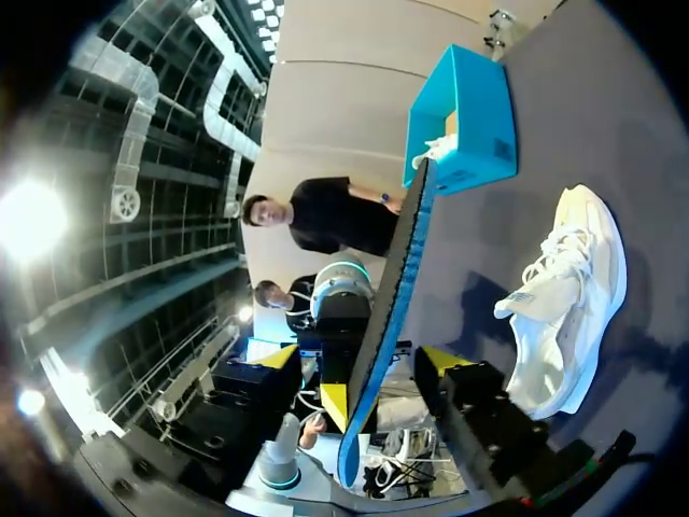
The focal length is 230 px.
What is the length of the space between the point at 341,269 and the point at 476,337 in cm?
33.2

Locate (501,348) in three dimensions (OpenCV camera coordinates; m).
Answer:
(0.264, 0.156, 0.342)

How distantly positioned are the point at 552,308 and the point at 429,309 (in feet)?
1.989

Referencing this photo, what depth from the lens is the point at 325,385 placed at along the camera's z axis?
16.0cm

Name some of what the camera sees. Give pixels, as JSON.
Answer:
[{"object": "insole", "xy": [394, 269]}]

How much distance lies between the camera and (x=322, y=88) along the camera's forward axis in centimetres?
142.2

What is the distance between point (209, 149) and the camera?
176.59 inches

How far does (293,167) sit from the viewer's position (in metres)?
1.651

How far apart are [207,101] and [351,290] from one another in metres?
5.766

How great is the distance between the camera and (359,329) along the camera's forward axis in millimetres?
236

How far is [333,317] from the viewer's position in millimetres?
235

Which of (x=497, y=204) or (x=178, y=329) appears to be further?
(x=178, y=329)

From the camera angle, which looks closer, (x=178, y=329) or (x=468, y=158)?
(x=468, y=158)

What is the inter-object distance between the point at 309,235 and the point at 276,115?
109.6 cm

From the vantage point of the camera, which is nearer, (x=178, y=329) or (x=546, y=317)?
(x=546, y=317)

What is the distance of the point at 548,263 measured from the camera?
18.1cm

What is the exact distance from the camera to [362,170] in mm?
1700

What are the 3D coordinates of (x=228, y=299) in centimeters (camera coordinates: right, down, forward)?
(-431.9, 116.0, 653.5)
